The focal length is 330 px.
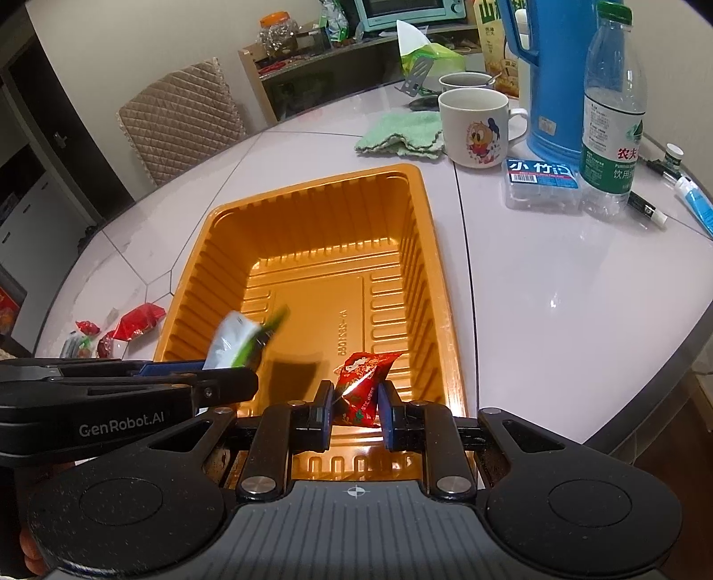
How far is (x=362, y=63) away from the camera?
1200 millimetres

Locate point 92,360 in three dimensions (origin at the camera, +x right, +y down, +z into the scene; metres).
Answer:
(-0.159, 0.031, 0.153)

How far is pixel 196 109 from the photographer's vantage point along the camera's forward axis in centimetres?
96.0

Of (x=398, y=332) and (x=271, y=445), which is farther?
(x=398, y=332)

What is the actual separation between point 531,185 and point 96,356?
54.8 centimetres

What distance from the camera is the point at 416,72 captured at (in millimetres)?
468

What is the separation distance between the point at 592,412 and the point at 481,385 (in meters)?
0.089

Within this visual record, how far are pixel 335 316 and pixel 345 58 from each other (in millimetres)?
1425

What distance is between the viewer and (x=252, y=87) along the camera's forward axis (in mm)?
1160

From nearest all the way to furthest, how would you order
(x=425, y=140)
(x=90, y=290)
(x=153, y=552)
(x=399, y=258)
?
1. (x=153, y=552)
2. (x=399, y=258)
3. (x=425, y=140)
4. (x=90, y=290)

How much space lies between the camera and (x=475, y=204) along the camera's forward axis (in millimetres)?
331

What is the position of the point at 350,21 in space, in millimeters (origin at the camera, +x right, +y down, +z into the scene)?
(-20, -1097, 922)

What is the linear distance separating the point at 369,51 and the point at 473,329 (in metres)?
1.478

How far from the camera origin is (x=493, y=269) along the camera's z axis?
0.277m

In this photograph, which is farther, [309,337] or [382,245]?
[382,245]

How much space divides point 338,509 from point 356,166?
17.44 inches

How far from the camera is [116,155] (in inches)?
43.38

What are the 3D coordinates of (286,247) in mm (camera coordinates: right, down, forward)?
(-72, -64, 339)

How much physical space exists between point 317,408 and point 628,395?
0.769ft

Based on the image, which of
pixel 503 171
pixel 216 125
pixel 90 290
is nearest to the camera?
pixel 503 171

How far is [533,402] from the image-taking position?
0.205 meters

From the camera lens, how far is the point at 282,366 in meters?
0.269

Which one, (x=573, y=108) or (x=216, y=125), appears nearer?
(x=573, y=108)
